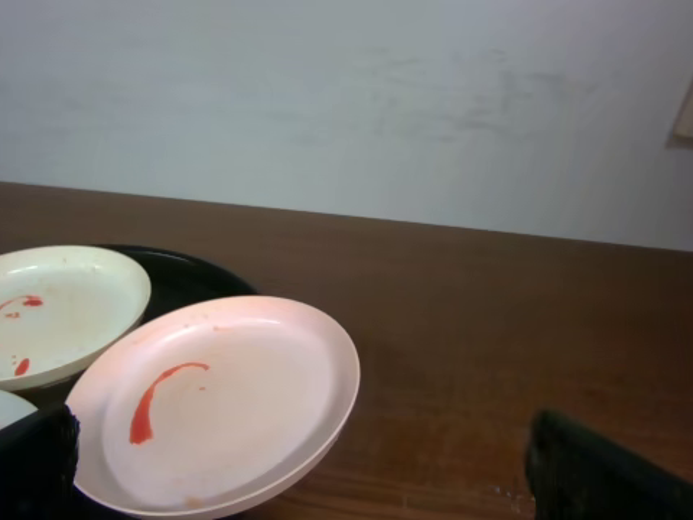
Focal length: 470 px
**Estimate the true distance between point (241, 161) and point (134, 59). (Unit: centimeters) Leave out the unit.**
17.7

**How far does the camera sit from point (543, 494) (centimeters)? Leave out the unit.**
9.2

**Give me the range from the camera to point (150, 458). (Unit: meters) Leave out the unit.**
0.259

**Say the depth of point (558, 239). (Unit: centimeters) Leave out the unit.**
63.2

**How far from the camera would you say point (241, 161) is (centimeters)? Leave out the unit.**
60.2

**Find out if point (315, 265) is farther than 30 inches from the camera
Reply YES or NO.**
NO

